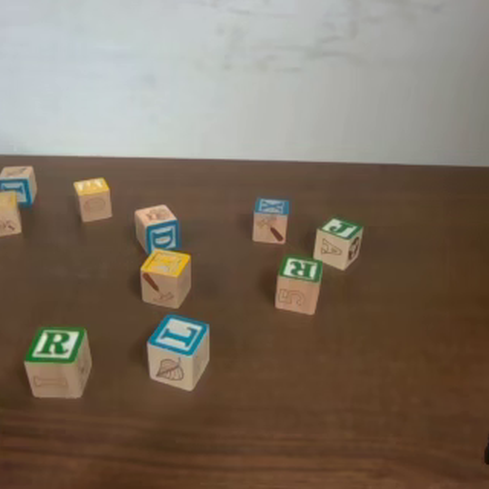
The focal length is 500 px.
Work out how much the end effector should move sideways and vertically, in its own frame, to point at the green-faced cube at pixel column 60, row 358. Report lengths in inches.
Left by 3.8 in; down by 5.0 in

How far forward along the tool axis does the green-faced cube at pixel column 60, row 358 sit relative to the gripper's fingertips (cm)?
16.0 cm

